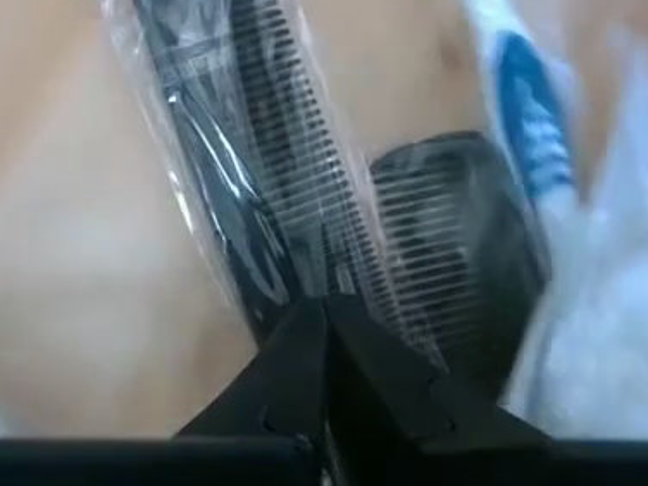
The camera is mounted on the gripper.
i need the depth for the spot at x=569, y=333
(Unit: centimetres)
It's about 11.0 cm away.
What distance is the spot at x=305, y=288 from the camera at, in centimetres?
It's roughly 10.3 cm from the lens.
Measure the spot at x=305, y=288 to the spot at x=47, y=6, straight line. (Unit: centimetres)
Approximately 7.1 cm.
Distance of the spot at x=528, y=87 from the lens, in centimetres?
Maybe 11.0 cm.
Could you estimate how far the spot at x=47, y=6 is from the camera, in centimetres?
The spot at x=47, y=6 sits about 9.8 cm away.
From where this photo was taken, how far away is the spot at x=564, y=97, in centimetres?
Close to 11.4 cm.
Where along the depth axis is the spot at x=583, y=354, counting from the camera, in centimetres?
11.0 cm from the camera.
